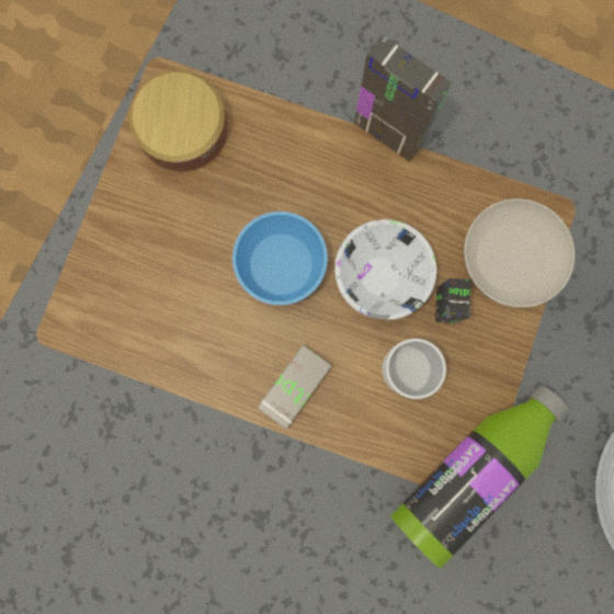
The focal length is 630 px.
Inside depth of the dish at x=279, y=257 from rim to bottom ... 3.0 centimetres
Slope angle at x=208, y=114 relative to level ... 0 deg
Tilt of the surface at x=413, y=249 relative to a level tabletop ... 62 deg
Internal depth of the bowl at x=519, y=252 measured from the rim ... 2.3 centimetres
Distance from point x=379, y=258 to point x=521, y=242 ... 12.9 centimetres
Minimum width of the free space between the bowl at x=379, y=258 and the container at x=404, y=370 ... 2.0 centimetres
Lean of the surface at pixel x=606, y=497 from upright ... 63 deg
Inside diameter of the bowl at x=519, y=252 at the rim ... 9.3 centimetres
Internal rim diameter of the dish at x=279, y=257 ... 7.6 centimetres
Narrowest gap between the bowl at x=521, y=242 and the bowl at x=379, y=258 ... 3.1 centimetres
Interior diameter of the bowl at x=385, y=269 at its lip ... 7.8 centimetres
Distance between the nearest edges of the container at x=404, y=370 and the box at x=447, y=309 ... 2.6 centimetres
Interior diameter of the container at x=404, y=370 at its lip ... 4.5 centimetres
